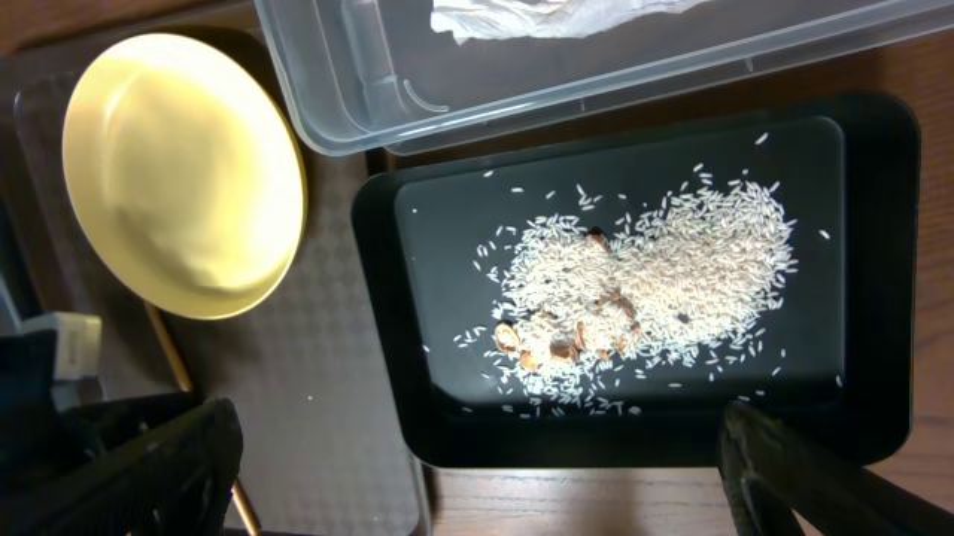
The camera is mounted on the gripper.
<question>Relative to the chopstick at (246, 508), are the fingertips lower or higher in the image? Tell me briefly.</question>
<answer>The fingertips are higher in the image.</answer>
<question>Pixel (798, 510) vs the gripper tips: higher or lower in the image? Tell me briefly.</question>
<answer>In the image, pixel (798, 510) appears lower than the gripper tips.</answer>
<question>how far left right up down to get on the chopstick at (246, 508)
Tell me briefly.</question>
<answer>I'd say 19.3cm left and 28.6cm down.</answer>
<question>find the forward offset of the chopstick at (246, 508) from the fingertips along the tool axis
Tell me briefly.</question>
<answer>21.2cm more.</answer>
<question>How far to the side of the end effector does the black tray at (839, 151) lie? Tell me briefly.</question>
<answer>Maybe 18.7cm right.</answer>
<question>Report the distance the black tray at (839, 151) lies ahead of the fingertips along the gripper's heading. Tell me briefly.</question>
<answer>17.7cm or so.</answer>
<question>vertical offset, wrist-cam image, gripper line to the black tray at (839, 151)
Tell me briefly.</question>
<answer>Jog 2.3cm up.</answer>
